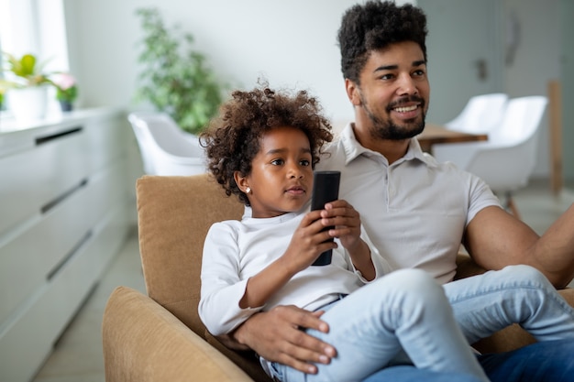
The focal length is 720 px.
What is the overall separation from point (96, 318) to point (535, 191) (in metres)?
4.72

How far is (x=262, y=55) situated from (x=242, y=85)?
0.92 feet

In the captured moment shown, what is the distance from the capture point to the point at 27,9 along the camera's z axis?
468cm

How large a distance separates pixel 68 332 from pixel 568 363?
7.99 feet

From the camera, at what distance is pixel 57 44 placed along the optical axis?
5.00m

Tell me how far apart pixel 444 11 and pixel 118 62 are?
3.61 metres

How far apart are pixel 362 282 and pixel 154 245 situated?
0.50 metres

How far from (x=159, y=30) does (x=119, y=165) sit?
3.40 feet

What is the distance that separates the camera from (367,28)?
1.84 metres

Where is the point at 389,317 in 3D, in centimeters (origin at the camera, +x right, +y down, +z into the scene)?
(16, 20, 114)

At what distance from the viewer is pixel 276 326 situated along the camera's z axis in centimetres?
133

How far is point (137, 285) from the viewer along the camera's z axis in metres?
3.90

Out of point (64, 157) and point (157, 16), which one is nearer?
point (64, 157)

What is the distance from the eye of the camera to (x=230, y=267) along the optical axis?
151 cm

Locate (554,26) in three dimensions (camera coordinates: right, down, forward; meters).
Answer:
(2.80, -1.73, 7.55)

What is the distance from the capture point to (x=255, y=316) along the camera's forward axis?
4.60 ft

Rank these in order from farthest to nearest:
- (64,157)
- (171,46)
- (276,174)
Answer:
(171,46), (64,157), (276,174)

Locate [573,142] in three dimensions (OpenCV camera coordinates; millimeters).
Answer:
(2776, -471, 6996)

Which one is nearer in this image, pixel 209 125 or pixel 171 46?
pixel 209 125

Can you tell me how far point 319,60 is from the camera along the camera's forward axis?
5504 mm

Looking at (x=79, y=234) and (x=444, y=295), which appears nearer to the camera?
(x=444, y=295)

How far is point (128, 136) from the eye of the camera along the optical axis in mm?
5613

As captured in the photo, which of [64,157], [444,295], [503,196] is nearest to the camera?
[444,295]
